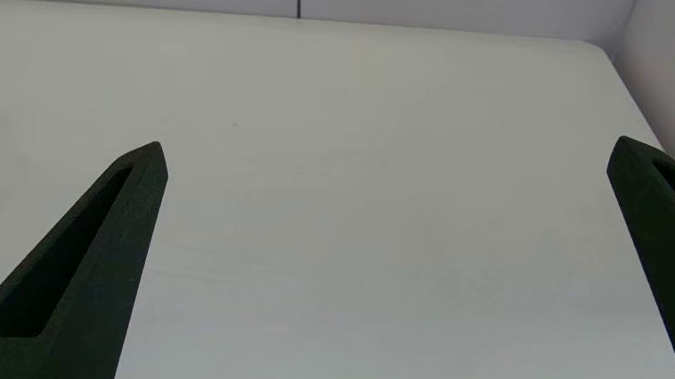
The spot at pixel (569, 53) — depth? Answer in a sentence. Answer: Its depth is about 63.2cm.
What depth would a depth sensor at the camera report for the spot at pixel (170, 338)? Tell me briefly. Answer: Roughly 34.1cm from the viewpoint.
Is distance camera to the spot at pixel (220, 96) smaller than 30cm? Answer: No.
Where along the depth axis is the spot at pixel (412, 378), counting from the camera? Tell me briefly. Answer: Maybe 32.6cm.
What's the length of the vector from the spot at pixel (283, 160) to the spot at pixel (567, 51)? Answer in a sentence. Answer: It comes to 36.5cm.
